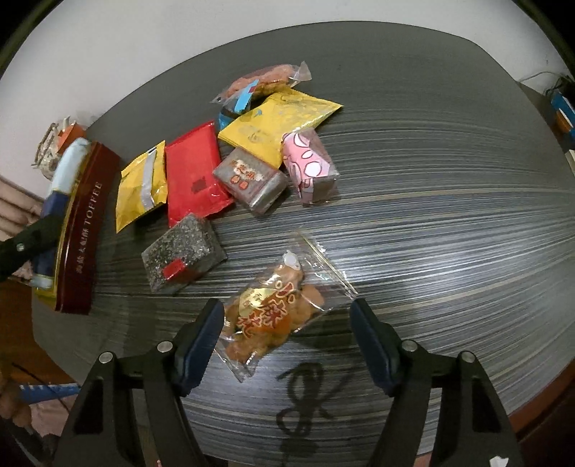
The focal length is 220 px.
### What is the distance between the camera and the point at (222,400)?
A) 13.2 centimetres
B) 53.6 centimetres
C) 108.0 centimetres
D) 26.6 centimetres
A

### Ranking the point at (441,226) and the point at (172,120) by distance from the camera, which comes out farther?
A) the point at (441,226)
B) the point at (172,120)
B

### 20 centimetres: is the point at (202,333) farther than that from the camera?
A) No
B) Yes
A

